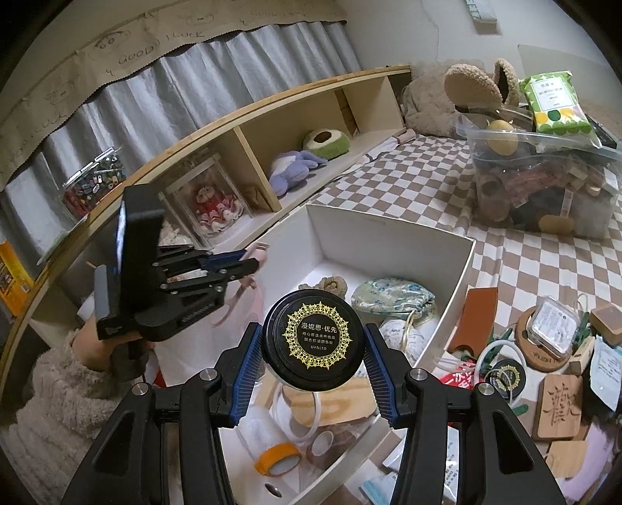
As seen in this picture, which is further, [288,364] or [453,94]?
[453,94]

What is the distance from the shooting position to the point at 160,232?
13.6 cm

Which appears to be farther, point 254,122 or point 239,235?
point 254,122

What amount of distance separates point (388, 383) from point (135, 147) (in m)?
0.843

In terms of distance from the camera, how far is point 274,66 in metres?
0.720

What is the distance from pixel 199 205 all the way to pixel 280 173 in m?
0.250

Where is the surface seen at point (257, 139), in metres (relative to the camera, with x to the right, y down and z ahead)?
(-0.196, -0.452, 0.748)

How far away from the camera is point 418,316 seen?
0.246 metres

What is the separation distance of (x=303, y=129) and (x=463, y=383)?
37.68 inches

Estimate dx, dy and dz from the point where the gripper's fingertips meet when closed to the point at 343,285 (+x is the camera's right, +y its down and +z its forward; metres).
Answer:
(0.041, -0.012, 0.198)

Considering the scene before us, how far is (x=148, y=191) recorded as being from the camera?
15.0 cm

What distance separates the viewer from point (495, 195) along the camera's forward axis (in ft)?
1.092

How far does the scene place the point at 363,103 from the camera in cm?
87.6

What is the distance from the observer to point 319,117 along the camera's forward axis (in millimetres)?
875

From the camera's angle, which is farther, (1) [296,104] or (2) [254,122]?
(1) [296,104]

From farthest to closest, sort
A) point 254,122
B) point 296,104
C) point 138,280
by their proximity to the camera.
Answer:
point 296,104
point 254,122
point 138,280

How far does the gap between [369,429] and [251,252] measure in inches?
8.70

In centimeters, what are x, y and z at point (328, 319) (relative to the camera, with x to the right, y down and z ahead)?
(0.7, 2.4, 10.8)

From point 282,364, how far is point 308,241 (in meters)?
0.318

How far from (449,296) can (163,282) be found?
31.9 centimetres

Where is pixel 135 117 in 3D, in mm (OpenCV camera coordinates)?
(-567, -478, 491)

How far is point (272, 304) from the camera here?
1.278 ft

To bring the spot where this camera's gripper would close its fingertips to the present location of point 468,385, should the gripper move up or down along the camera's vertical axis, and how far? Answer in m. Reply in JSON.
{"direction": "down", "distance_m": 0.085}

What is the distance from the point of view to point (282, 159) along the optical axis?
70.3 cm

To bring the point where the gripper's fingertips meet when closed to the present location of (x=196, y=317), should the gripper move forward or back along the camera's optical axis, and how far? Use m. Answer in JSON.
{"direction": "forward", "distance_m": 0.051}

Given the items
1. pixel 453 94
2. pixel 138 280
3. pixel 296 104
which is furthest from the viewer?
pixel 296 104

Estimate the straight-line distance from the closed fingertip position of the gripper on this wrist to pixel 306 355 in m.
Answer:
0.031
